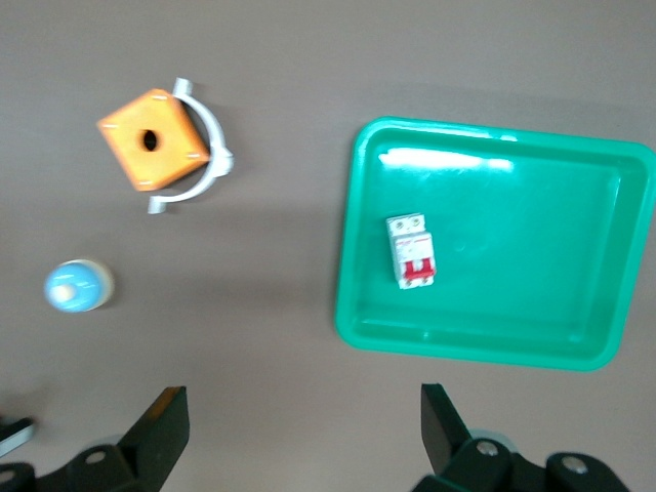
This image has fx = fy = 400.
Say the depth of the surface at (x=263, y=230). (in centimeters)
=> 47.2
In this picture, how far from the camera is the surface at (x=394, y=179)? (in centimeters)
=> 45.5
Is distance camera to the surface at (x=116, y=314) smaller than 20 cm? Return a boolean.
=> False
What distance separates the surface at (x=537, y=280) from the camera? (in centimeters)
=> 47.1
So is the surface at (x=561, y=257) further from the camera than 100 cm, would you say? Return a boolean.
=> False
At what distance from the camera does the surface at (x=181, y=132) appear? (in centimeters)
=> 39.6
